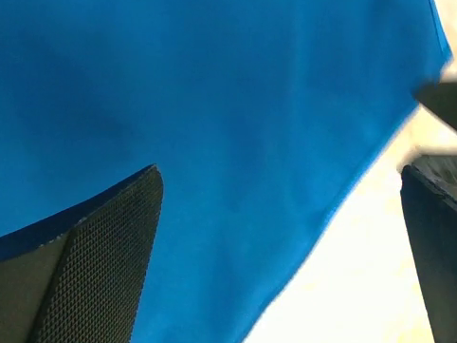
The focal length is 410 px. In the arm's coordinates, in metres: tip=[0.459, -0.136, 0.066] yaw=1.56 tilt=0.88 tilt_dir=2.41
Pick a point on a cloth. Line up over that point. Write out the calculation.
Cloth: at (198, 35)
Spot straight below the gripper: (218, 147)
Offset right in the picture ≈ -0.010 m
Offset up in the picture ≈ 0.049 m
Picture right, in the arm's axes = (cos(yaw), sin(yaw)) = (cos(1.56), sin(1.56)) = (0.011, 1.000)
Picture up, in the arm's axes = (-sin(yaw), cos(yaw)) = (-1.000, 0.011)
Move = offset right × picture right + offset up × picture up = -0.010 × (0.011, 1.000) + 0.049 × (-1.000, 0.011) = (-0.049, -0.009) m
Target = tip + move = (0.459, -0.136) + (-0.049, -0.009) = (0.410, -0.145) m
Length of the move = √((-0.049)² + (-0.009)²) = 0.050 m
Lined up already (within 0.02 m)? 0.050 ≥ 0.02, so no
